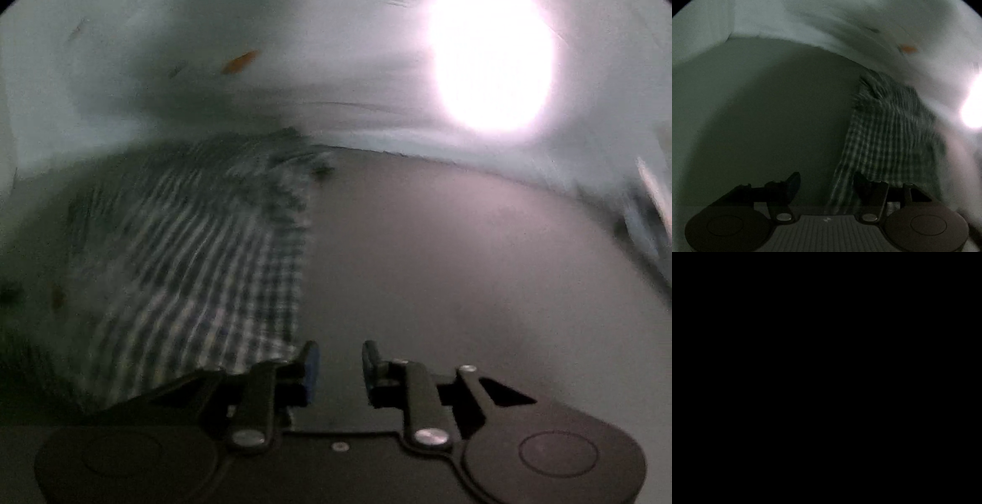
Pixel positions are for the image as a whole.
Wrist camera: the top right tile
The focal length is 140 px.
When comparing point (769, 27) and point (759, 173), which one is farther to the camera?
point (769, 27)

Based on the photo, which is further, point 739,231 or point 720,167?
point 720,167

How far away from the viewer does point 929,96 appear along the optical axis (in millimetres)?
425

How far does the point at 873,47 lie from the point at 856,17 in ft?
0.388

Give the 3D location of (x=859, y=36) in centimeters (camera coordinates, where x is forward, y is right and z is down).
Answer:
(37.8, 9.5, -32.3)

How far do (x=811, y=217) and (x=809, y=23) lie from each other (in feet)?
1.787

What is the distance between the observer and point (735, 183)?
16.0cm

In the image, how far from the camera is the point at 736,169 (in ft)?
0.568

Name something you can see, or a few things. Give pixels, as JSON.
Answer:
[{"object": "checked cloth", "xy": [889, 135]}, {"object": "table", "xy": [759, 126]}]

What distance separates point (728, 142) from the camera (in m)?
0.191

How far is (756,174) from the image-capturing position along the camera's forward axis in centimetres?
18.0

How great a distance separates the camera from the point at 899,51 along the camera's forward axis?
0.363 metres

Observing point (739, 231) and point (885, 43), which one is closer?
point (739, 231)

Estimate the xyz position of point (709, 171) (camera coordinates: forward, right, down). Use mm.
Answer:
(155, -182, 52)

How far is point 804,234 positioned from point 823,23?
1.752ft

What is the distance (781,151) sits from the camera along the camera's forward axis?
0.212m

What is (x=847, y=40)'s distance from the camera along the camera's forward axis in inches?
16.00

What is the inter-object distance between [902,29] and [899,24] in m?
0.017
